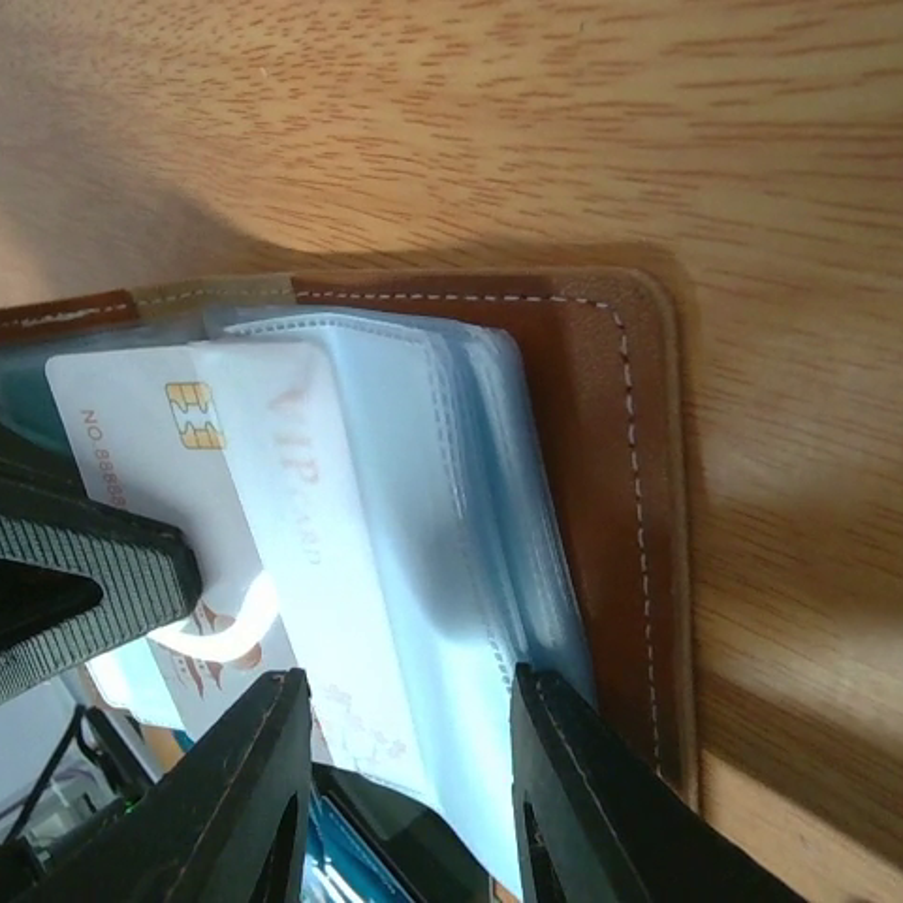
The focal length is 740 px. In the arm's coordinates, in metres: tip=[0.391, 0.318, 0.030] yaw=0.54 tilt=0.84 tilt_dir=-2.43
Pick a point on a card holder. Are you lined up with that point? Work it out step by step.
Card holder: pixel (593, 330)
Where the gripper would land if it went straight down: (454, 675)
Error right in the picture ≈ 0.008 m
Error up in the picture ≈ 0.050 m
Picture right, in the arm's axes = (cos(yaw), sin(yaw)) = (cos(0.54), sin(0.54)) = (0.858, 0.514)
Picture up, in the arm's axes = (-sin(yaw), cos(yaw)) = (-0.514, 0.858)
Move = error right · picture right + error up · picture up = 0.008 · (0.858, 0.514) + 0.050 · (-0.514, 0.858) = (-0.019, 0.047) m
New position = tip + move = (0.391, 0.318) + (-0.019, 0.047) = (0.372, 0.365) m
Distance to move = √((-0.019)² + 0.047²) = 0.051 m
Lined up (within 0.02 m)? 0.051 ≥ 0.02, so no
